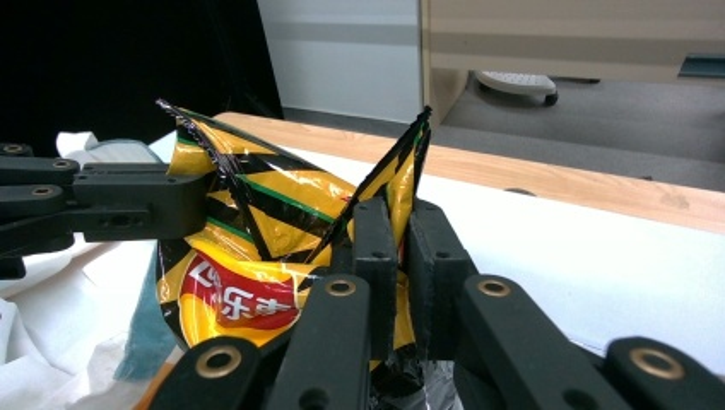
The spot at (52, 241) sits 0.118 m from the camera.
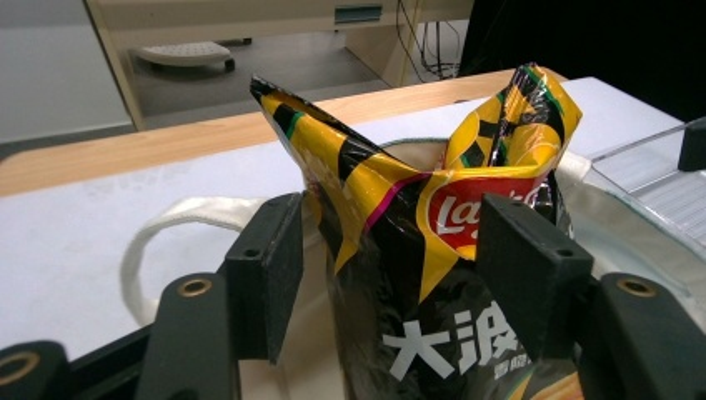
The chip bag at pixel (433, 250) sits 0.097 m from the camera.
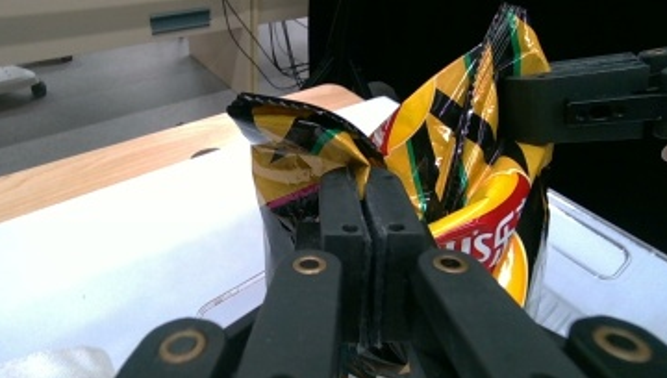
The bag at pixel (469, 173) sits 0.142 m from the camera.
